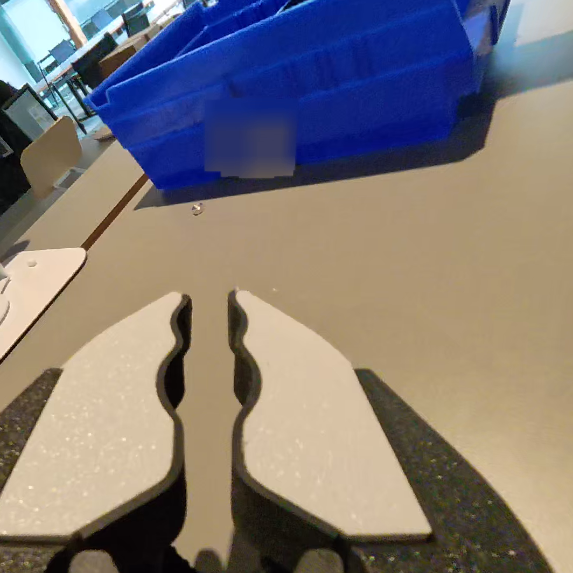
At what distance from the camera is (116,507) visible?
60 mm

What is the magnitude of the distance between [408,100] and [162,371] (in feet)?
0.864

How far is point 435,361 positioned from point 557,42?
0.275 metres

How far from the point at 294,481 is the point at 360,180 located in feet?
0.876

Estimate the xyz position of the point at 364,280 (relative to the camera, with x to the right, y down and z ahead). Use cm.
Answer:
(3.8, -0.1, 24.1)

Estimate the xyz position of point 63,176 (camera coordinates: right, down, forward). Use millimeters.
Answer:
(-1036, -497, 1906)

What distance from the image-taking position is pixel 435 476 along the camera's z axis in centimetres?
7.6

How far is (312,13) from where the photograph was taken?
272mm

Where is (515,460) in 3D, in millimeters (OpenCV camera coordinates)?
(73, 59, 154)

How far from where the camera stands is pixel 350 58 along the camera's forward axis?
288 mm

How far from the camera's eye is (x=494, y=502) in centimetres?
7.3

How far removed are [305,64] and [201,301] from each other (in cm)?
16.3

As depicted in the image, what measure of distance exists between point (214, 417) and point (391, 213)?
0.159 meters

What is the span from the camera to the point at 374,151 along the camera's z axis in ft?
1.102

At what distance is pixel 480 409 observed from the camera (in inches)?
6.70

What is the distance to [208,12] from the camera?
0.502 m

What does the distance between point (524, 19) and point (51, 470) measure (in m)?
0.458

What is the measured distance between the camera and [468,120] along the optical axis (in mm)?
321
